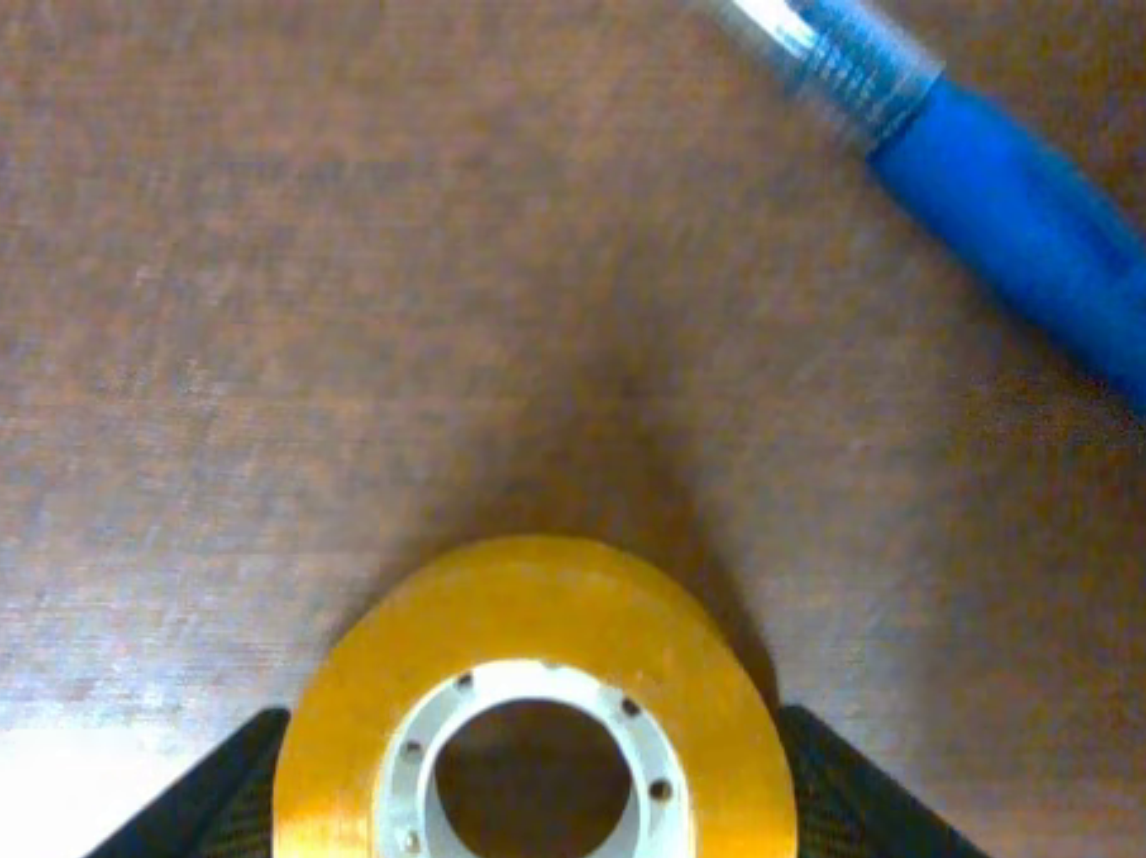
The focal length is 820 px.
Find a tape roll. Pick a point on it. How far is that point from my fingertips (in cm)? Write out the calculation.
Where the fingertips would meet: pixel (534, 748), depth ≈ 9.5 cm
Tape roll: pixel (537, 618), depth ≈ 7.9 cm
Ahead = object depth − fingertip depth = 7.9 − 9.5 = -1.6 cm
Right of the fingertips ≈ 0.0 cm
Down from the fingertips ≈ -1.8 cm
Distance = √(ahead² + right² + down²) = √((-1.6)² + 0.0² + (-1.8)²) = 2.4 cm
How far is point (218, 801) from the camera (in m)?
0.071
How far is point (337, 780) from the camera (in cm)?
7.7
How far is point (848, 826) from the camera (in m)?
0.070
